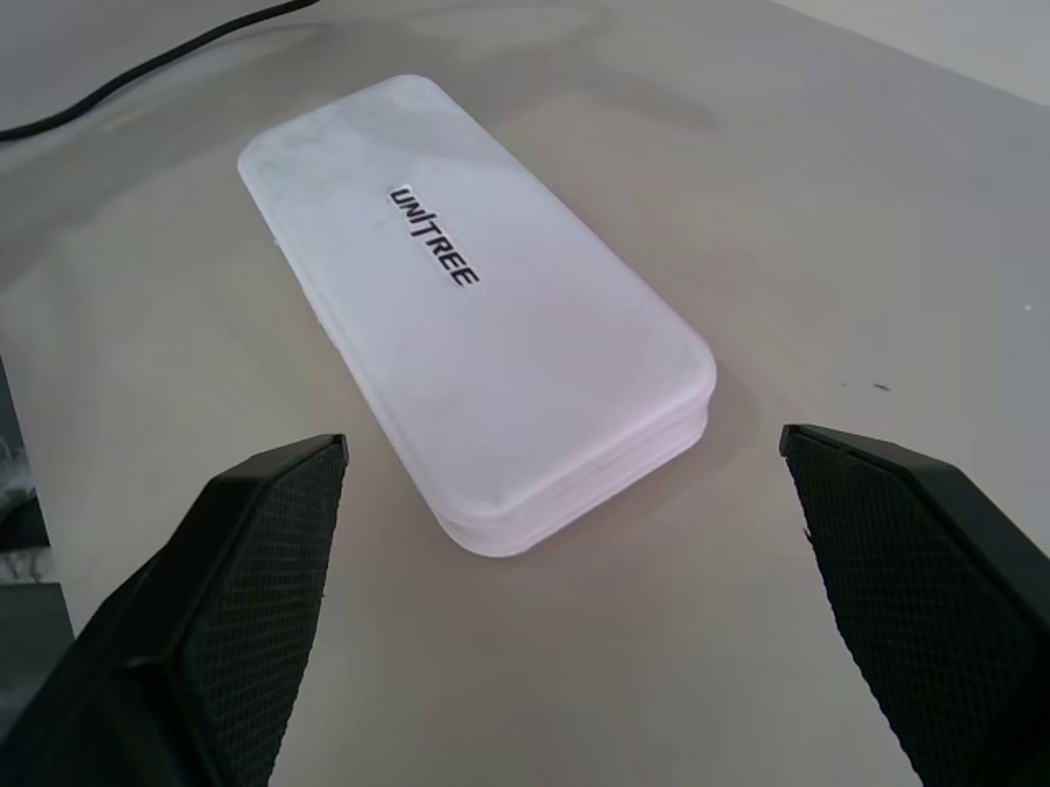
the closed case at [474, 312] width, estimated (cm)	8.3
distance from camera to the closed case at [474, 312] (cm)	18.2
